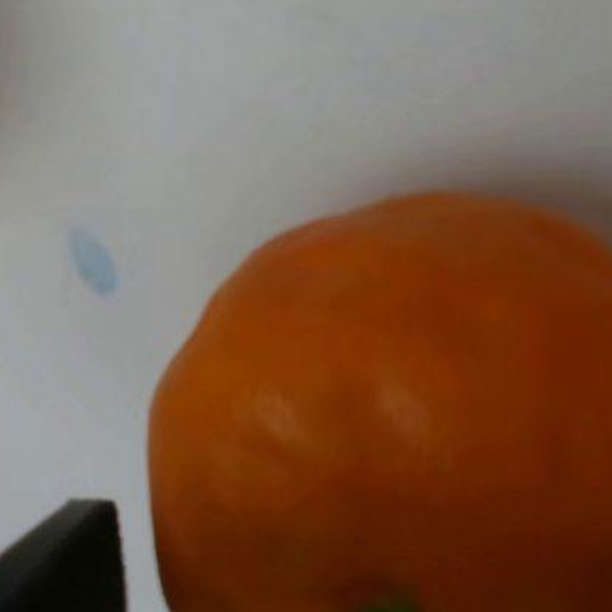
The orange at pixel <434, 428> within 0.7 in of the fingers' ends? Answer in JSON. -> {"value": false}
